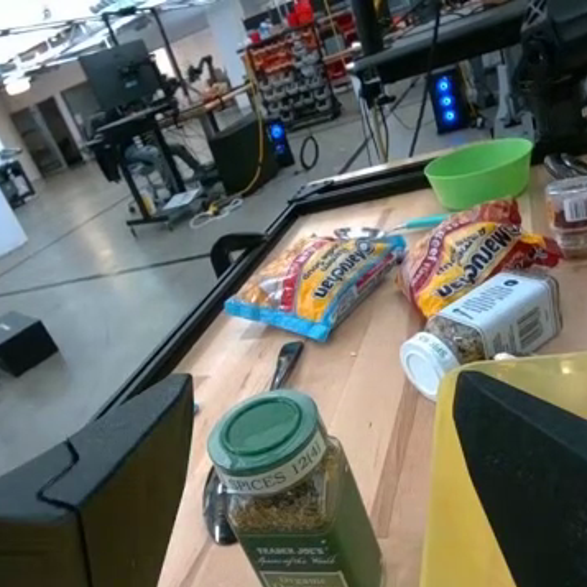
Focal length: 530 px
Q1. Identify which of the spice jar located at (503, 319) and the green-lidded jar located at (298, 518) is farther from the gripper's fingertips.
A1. the spice jar

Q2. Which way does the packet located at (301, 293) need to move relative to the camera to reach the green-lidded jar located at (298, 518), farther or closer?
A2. closer

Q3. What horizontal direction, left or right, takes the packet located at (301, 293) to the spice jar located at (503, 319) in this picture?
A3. right

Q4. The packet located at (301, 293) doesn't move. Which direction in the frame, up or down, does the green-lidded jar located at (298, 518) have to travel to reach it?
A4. up

